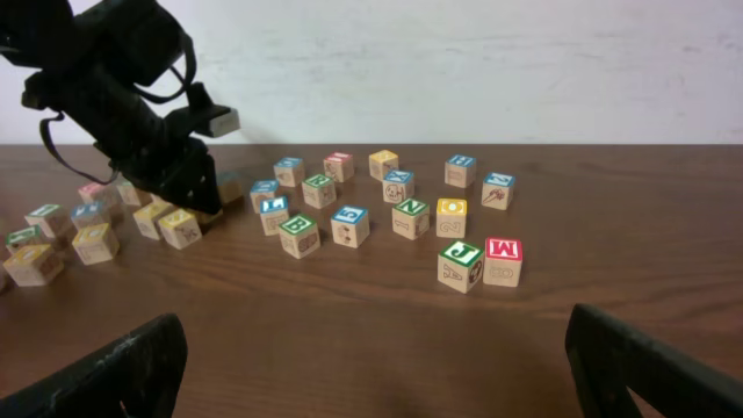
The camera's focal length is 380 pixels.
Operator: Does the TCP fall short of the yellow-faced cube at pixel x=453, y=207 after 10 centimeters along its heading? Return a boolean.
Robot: true
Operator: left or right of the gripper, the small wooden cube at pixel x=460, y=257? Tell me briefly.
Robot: My answer: right.
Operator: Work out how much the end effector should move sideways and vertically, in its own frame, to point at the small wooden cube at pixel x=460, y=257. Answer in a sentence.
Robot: It's 7.8 centimeters right and 10.2 centimeters down.
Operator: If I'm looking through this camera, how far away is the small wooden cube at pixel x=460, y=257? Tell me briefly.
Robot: Close to 32.4 centimeters.
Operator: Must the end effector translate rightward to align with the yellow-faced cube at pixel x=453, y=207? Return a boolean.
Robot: true
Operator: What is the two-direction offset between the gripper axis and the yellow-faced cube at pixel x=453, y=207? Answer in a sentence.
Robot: It's 8.7 centimeters right and 9.1 centimeters down in the gripper's frame.
